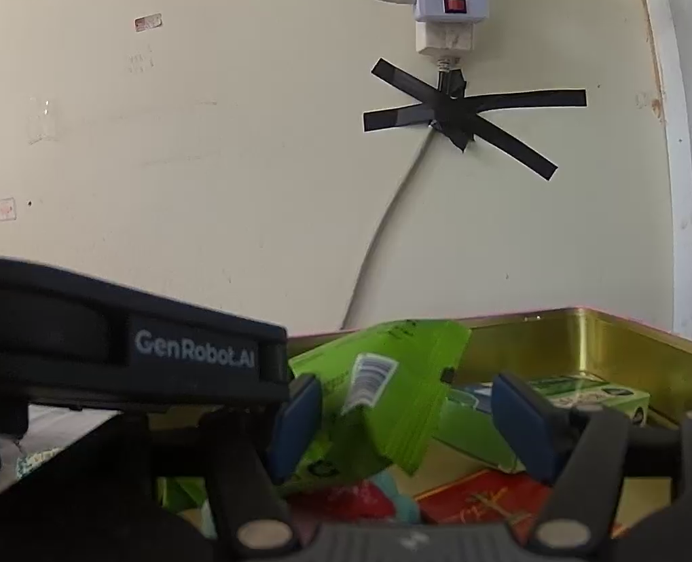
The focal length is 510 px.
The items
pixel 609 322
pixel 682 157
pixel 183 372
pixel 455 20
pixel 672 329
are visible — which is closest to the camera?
pixel 183 372

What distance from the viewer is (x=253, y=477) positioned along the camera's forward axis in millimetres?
75

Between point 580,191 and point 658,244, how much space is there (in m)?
0.117

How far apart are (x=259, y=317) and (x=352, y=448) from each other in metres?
0.365

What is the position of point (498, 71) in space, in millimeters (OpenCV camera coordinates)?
(148, -211, 460)

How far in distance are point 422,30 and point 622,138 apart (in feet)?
0.799

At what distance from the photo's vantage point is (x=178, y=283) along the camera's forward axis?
486 mm

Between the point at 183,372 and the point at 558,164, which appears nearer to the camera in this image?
the point at 183,372

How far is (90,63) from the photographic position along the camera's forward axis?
456 millimetres

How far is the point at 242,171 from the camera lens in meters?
0.473

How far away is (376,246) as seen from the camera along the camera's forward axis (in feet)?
1.583

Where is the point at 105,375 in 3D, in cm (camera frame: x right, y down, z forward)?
(-3.9, 1.5, 7.4)

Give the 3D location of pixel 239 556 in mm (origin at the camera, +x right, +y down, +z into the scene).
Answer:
(-15, 35, 57)

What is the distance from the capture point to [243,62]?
459 millimetres

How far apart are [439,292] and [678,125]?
1.053 feet

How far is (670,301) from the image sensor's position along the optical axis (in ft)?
1.608

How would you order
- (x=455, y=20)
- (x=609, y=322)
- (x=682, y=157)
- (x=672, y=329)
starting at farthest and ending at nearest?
(x=672, y=329), (x=682, y=157), (x=455, y=20), (x=609, y=322)

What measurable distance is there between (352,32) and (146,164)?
0.241 metres

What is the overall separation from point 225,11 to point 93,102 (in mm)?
166

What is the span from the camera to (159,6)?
1.472 feet

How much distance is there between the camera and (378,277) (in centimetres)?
48.6

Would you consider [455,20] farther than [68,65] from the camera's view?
No

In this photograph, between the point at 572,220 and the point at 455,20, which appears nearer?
the point at 455,20
